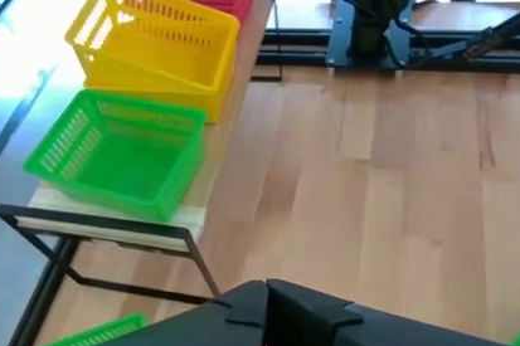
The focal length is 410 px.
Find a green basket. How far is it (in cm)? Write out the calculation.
Pixel: (118, 152)
Endpoints: (51, 130), (195, 170)
Size in pixels = √((195 − 51)² + (170 − 130)²) = 149 px
Physical size ≈ 15.4 cm
Distance from the camera = focal length × physical size ÷ size in pixels = 410 × 15.4 ÷ 149 = 42.4 cm
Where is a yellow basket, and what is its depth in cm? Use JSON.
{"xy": [152, 44], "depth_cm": 49.6}
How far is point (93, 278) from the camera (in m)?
0.56
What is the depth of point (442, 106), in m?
0.62
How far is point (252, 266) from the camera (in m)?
0.53
